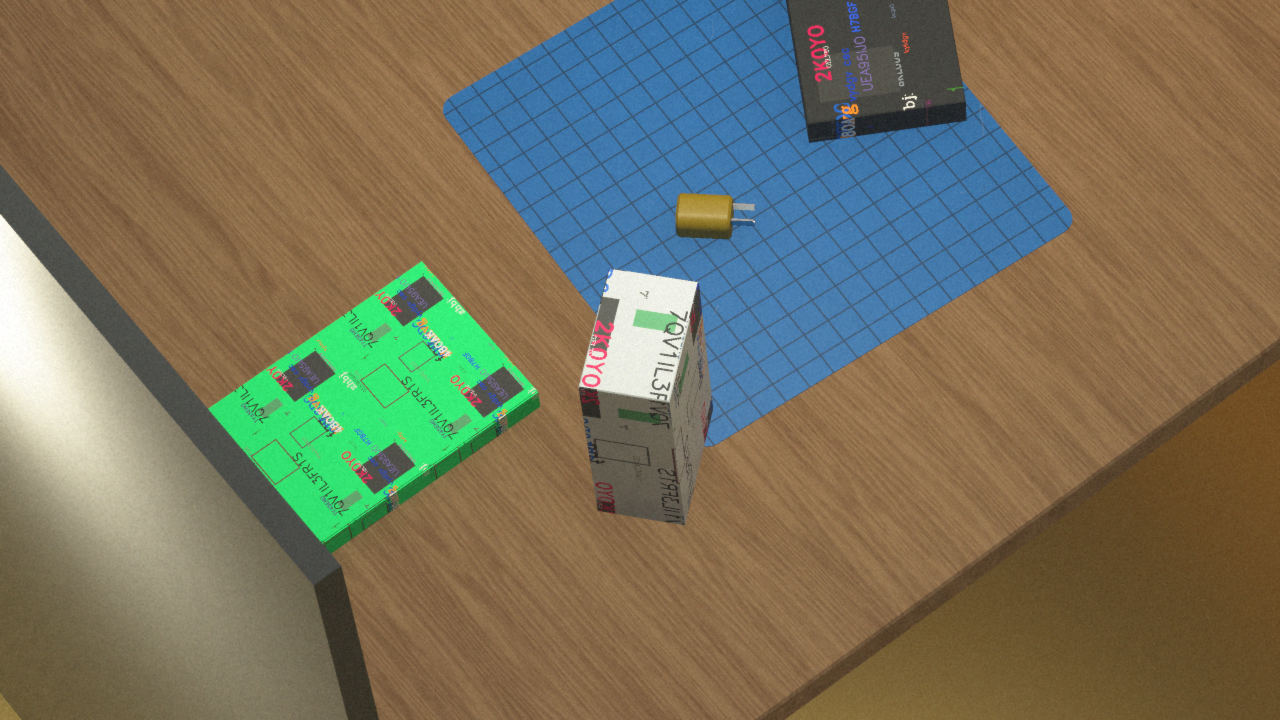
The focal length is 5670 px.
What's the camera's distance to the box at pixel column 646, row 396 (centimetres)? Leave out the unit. 379
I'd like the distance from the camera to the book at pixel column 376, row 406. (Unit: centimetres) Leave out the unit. 399
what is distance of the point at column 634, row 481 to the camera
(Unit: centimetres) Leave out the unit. 390
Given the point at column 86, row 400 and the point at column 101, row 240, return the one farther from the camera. point at column 101, row 240
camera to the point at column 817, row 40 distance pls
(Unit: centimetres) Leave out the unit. 410
